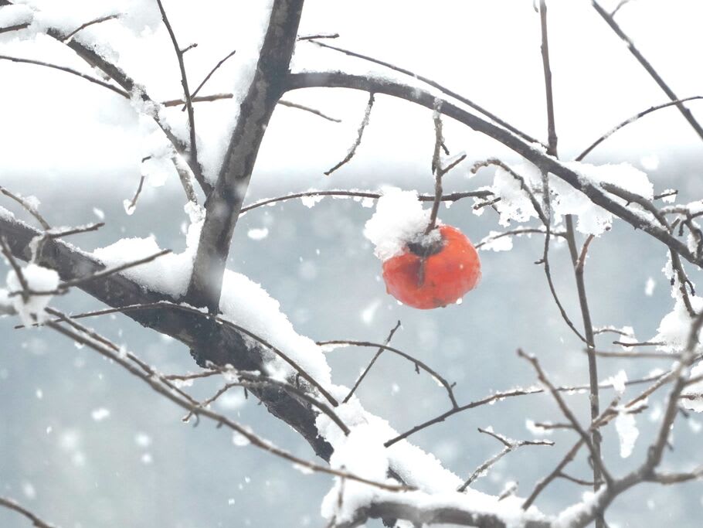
Straight-line distance, the persimmon at column 433, row 270 to the thin twig at column 365, row 194: 10.3 cm.
The camera is separated from the spot at column 252, row 93 by 74.9 cm.
The persimmon at column 433, row 270 is at a depth of 75.0 cm.
The depth of the thin twig at column 365, row 194 is 82.1 cm.
By my estimate, the spot at column 134, row 287 is 79.1 cm from the camera.
The distance of the spot at column 134, row 287 from the spot at column 252, row 93 is about 16.5 cm.
